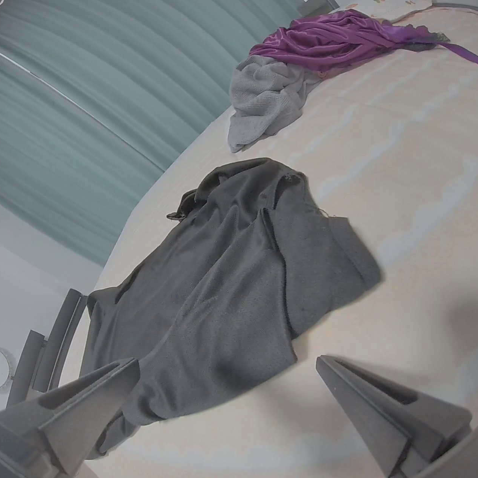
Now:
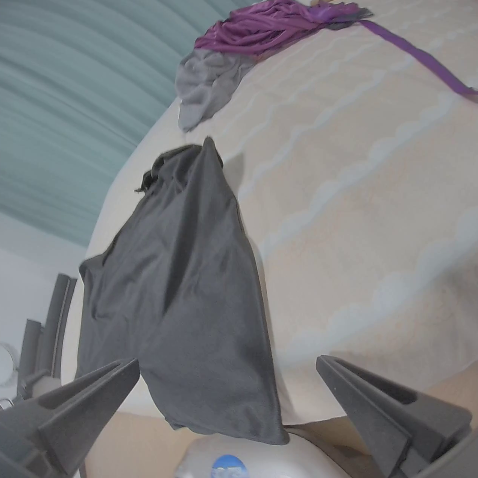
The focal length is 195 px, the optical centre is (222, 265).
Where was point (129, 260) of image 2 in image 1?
[154, 314]
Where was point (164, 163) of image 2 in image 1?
[221, 182]
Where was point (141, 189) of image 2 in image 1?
[176, 216]
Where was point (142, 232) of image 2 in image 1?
[177, 277]
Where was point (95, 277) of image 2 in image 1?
[105, 315]
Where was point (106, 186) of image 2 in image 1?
[129, 208]
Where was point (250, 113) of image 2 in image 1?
[351, 127]
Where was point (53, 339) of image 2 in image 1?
[54, 357]
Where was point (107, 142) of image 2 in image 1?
[134, 163]
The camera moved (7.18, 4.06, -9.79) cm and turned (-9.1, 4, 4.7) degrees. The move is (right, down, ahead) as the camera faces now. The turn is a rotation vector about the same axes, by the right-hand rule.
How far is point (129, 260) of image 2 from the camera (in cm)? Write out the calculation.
Match in image 1: (154, 314)
Lens distortion: too large to triangulate
Depth by eye ~ 33.9 cm
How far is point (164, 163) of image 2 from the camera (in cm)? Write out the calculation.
Match in image 1: (221, 182)
Lens distortion: too large to triangulate
Depth by eye ~ 29.7 cm
